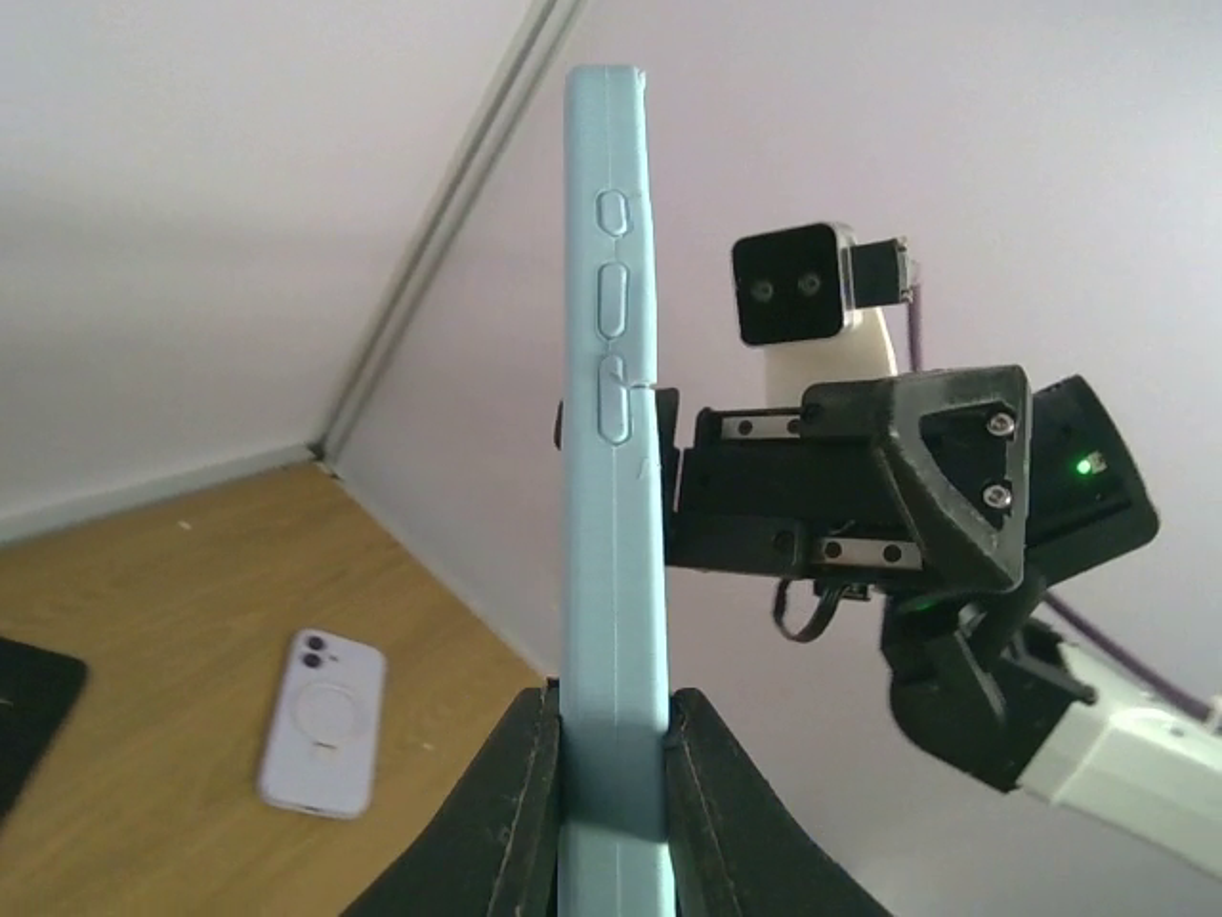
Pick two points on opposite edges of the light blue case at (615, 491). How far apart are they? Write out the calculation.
Physical size ≈ 1.1 cm
Endpoints: (566, 491), (659, 491)
Size in pixels = 659 − 566 = 93 px
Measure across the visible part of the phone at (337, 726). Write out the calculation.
Physical size ≈ 7.6 cm
Endpoints: (273, 713), (376, 734)
Size in pixels = √((376 − 273)² + (734 − 713)²) = 105 px
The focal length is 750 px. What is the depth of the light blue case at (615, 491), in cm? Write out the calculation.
Depth = focal length × physical size / size in pixels = 750 × 1.1 / 93 = 8.9 cm
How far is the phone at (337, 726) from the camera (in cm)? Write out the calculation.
Depth = focal length × physical size / size in pixels = 750 × 7.6 / 105 = 54.3 cm
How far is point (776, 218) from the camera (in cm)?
62.7
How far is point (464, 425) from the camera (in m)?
0.790
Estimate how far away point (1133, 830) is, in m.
0.308
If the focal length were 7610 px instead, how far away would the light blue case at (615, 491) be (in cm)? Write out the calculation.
Depth = focal length × physical size / size in pixels = 7610 × 1.1 / 93 = 90.0 cm
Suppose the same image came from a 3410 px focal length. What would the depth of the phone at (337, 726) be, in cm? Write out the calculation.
Depth = focal length × physical size / size in pixels = 3410 × 7.6 / 105 = 246.8 cm
